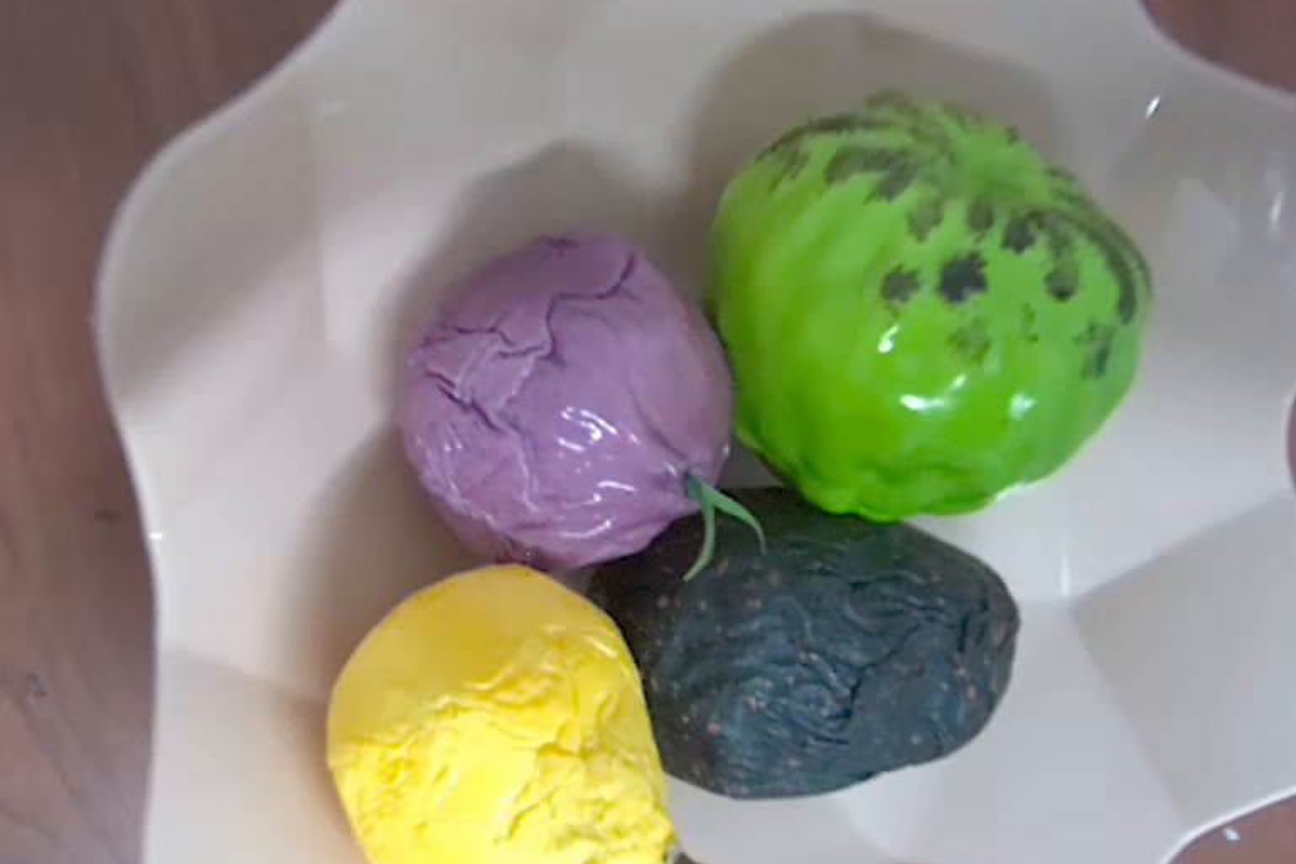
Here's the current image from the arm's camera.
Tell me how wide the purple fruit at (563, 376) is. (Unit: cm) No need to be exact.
6 centimetres.
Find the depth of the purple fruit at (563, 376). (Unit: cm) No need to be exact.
19 centimetres.
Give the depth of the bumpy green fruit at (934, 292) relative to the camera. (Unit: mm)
183 millimetres.
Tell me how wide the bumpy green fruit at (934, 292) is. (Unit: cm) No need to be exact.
7 centimetres.
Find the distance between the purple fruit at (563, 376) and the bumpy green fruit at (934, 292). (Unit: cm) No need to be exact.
6 centimetres.
